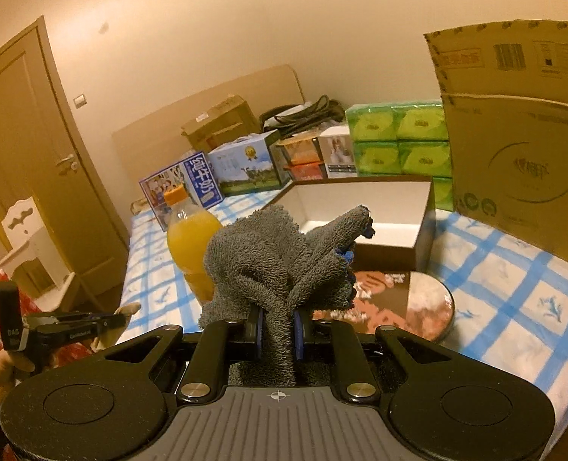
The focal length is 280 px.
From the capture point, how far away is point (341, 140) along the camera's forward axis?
0.757 m

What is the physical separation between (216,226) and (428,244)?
1.157 ft

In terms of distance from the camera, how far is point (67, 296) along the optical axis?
1109mm

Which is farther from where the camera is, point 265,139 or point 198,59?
point 198,59

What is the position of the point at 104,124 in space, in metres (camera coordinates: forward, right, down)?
(1.503, -1.182, -0.716)

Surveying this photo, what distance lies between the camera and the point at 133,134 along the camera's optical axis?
157.3 centimetres

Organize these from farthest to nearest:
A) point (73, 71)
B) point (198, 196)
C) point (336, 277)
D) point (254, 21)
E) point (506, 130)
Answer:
point (254, 21)
point (73, 71)
point (198, 196)
point (506, 130)
point (336, 277)

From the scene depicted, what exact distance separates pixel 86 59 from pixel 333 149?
181.4cm

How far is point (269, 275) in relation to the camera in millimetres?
112

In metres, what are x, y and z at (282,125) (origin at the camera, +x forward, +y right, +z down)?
(1.562, -0.004, -0.610)

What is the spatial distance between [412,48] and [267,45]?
1167mm

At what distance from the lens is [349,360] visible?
6.8 cm

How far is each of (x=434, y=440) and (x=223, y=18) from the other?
7.285 feet

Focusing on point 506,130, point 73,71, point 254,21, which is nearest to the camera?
point 506,130

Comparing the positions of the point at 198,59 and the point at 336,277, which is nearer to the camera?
the point at 336,277

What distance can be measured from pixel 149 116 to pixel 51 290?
121.0cm

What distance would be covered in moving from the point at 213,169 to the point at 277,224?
3.484 feet

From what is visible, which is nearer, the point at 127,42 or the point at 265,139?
the point at 265,139

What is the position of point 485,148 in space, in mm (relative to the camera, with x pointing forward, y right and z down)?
(418, 378, -157)

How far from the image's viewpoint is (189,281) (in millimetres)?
396

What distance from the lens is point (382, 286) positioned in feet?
1.151

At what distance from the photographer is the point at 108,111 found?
1.488 m

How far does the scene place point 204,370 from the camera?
0.062 meters
